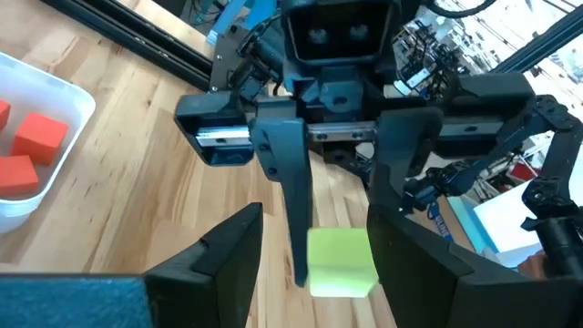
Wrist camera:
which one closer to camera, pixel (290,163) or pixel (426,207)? Pixel (290,163).
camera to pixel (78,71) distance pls 14.1 inches.
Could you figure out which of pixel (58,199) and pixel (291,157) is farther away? Pixel (58,199).
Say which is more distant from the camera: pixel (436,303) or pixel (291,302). Pixel (291,302).
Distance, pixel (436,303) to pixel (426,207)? 35.3 inches.
